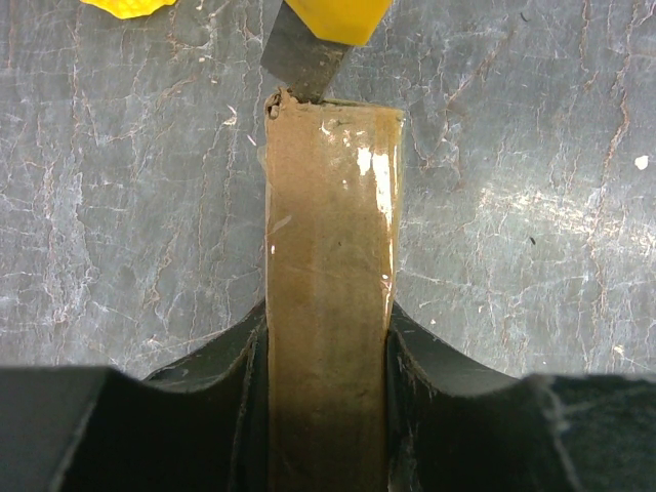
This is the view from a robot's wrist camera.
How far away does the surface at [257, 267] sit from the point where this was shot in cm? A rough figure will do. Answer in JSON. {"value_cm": 24}
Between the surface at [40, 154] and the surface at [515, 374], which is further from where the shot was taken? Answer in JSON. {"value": "surface at [40, 154]"}
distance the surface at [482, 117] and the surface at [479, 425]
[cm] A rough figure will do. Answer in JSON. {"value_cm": 20}
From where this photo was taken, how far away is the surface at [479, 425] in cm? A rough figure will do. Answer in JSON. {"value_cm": 5}
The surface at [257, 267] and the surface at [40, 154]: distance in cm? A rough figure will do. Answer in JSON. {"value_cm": 16}
